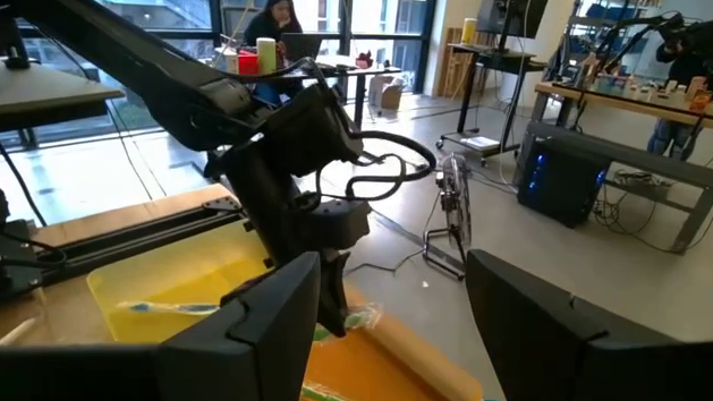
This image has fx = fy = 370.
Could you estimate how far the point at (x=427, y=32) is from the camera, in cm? It's about 540 cm away.
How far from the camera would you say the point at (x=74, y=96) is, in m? Somewhere near 0.91 m.
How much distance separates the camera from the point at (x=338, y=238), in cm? Approximately 32 cm.
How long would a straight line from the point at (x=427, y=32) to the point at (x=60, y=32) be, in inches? Looks like 227 in.
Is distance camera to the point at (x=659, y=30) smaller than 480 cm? yes
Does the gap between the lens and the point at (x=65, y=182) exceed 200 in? no
